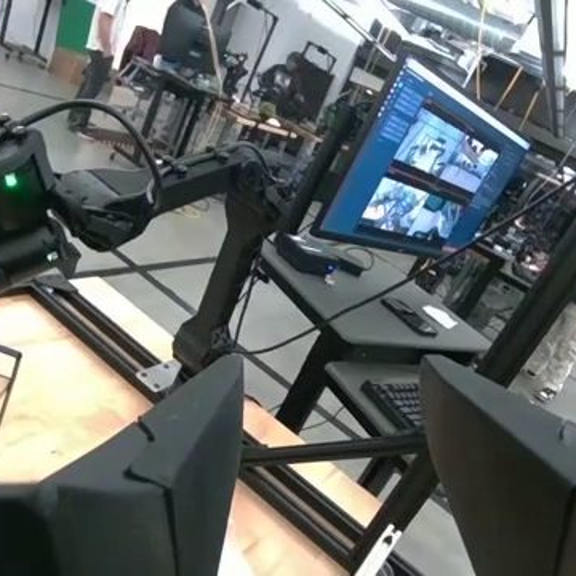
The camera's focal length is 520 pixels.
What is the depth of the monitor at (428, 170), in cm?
118.6
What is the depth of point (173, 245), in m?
3.72
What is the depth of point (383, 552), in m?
0.65
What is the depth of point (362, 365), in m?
1.09
